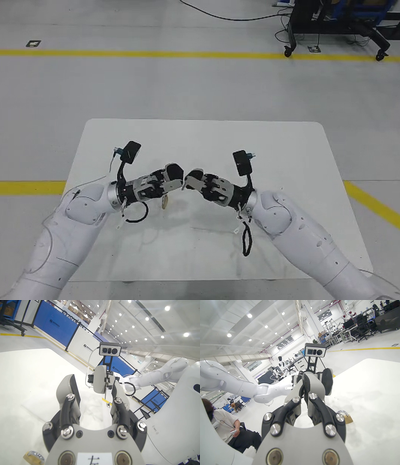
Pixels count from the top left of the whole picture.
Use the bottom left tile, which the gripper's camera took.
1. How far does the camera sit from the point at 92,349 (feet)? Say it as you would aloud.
eleven feet
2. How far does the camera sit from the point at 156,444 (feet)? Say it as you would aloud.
one foot
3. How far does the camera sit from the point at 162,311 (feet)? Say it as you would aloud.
ten feet
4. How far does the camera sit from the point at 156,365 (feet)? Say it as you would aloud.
seventeen feet
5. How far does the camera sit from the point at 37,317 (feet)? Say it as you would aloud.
eight feet
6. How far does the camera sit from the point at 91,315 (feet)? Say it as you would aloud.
eighteen feet
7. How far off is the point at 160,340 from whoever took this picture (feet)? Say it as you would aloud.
fifteen feet
